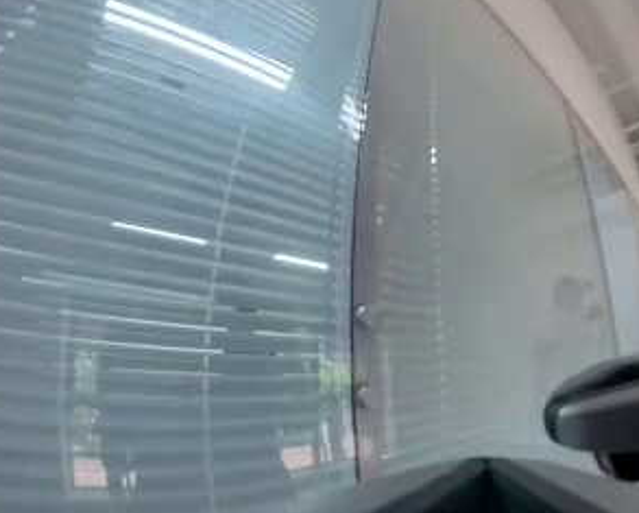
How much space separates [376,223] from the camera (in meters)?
0.461

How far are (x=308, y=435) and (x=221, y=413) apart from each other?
97 millimetres

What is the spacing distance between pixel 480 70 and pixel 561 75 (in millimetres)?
981

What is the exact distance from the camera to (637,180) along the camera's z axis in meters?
2.012

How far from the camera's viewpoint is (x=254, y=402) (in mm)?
344

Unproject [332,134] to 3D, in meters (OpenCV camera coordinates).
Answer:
(0.012, -0.177, 0.489)

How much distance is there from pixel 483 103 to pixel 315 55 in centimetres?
47.1

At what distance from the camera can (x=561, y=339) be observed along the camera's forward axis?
0.637 meters

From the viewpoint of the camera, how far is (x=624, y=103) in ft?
6.697

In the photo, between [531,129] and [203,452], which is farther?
[531,129]

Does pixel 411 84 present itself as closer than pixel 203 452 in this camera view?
No

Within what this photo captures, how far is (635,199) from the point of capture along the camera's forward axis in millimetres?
1709

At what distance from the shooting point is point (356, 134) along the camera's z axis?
50.5cm

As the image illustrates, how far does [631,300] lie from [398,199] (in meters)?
1.423

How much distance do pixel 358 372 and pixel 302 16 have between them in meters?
0.553

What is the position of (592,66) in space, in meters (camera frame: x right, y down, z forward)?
(2.031, -1.707, 1.915)

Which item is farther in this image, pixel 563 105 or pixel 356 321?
pixel 563 105

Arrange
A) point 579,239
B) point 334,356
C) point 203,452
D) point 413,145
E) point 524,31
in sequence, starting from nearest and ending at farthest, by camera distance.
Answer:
1. point 203,452
2. point 334,356
3. point 413,145
4. point 579,239
5. point 524,31

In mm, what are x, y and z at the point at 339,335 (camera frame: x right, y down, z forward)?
(21, 94, 401)

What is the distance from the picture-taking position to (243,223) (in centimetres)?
39.9

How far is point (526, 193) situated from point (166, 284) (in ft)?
2.612

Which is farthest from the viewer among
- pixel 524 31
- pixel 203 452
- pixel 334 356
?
pixel 524 31

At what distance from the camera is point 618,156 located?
1636 millimetres
